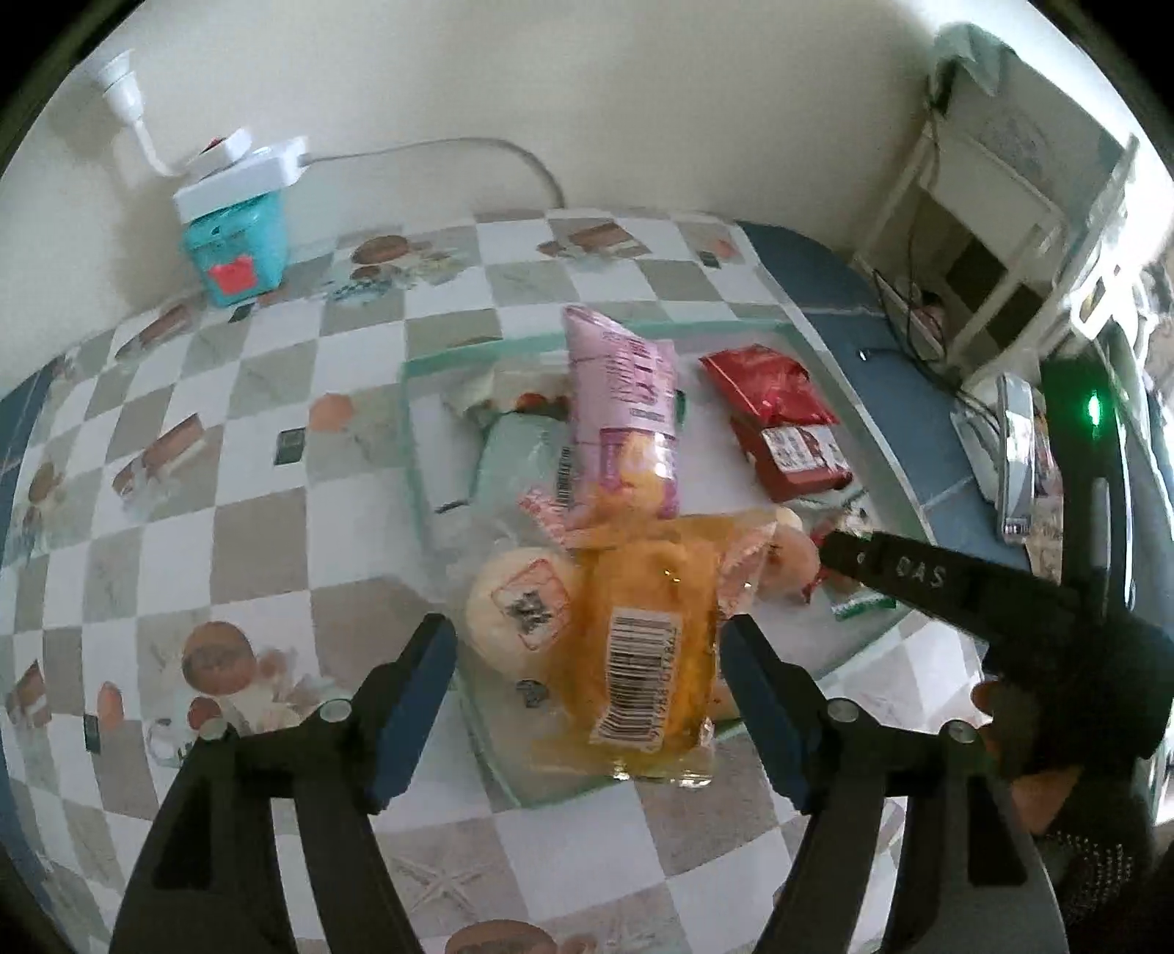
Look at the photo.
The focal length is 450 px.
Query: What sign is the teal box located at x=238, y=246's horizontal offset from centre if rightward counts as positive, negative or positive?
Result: negative
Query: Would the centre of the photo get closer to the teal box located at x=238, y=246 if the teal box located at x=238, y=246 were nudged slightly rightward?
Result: yes
